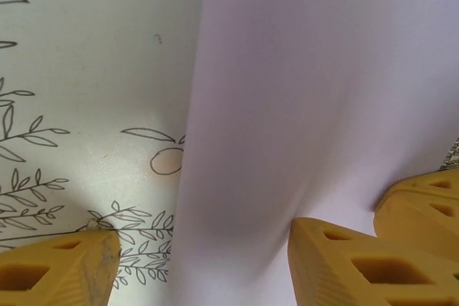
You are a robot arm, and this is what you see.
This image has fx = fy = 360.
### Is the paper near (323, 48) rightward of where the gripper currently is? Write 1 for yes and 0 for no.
1

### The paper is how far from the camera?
Around 7.6 cm.

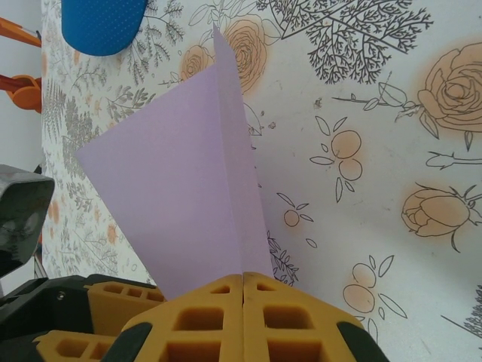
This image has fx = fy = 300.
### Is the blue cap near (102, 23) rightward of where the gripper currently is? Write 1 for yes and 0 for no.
0

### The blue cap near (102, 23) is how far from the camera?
Around 24.3 cm.

